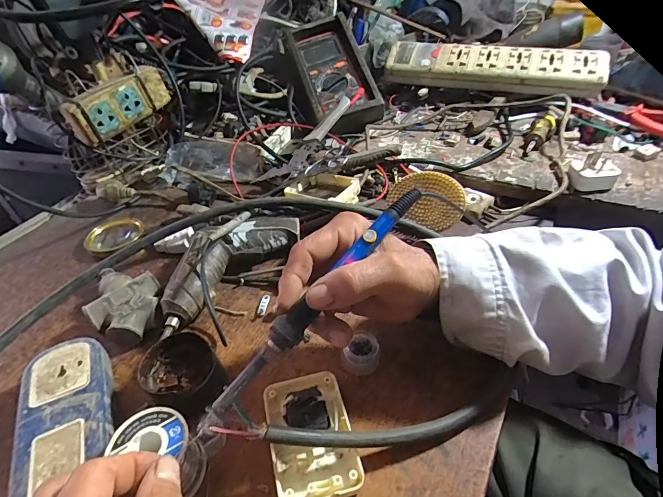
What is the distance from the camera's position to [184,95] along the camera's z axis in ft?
2.02

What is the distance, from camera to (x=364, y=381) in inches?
12.70

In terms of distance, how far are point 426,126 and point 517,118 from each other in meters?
0.14

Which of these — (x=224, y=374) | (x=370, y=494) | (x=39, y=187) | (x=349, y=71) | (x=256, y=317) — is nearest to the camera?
(x=370, y=494)

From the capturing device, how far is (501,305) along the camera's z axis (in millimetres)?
282

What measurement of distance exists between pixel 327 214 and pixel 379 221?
20.5 centimetres

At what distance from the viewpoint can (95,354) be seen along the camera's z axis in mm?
318

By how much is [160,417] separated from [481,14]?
91.9 cm

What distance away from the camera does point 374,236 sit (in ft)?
0.86

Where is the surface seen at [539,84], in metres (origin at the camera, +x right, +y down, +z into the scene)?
(0.326, -0.258, 0.587)

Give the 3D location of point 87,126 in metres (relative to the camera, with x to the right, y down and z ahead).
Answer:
(-0.306, -0.153, 0.469)

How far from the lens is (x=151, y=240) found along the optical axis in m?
0.42

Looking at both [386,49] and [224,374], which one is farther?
[386,49]

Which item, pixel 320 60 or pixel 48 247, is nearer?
pixel 48 247

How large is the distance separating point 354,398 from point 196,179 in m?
0.36

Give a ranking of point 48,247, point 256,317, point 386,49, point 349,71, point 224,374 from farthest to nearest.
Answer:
point 386,49 > point 349,71 > point 48,247 > point 256,317 > point 224,374

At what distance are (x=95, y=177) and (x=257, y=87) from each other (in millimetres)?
298

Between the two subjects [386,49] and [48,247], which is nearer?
[48,247]

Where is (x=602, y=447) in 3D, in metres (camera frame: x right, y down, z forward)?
(0.378, 0.278, 0.521)

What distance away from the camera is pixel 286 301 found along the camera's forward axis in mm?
248

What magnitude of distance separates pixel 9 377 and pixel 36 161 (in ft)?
2.10

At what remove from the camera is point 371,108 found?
1.953ft

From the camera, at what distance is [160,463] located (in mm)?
210
